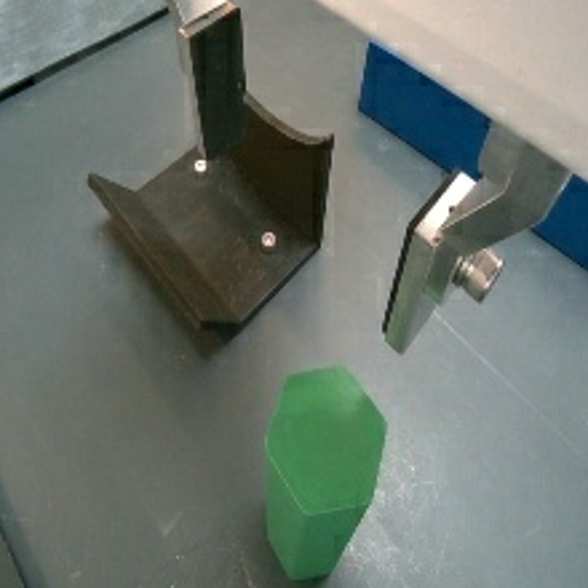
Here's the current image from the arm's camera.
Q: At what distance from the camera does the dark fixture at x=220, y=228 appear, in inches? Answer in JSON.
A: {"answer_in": 11.5}
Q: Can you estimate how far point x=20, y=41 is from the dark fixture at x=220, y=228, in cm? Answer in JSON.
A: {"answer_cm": 23.8}
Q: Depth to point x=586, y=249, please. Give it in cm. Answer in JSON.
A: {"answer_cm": 29.4}
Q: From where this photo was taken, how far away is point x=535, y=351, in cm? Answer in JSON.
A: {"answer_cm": 26.9}
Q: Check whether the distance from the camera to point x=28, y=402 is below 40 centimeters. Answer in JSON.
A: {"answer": true}
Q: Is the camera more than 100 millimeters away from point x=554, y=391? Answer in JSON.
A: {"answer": true}
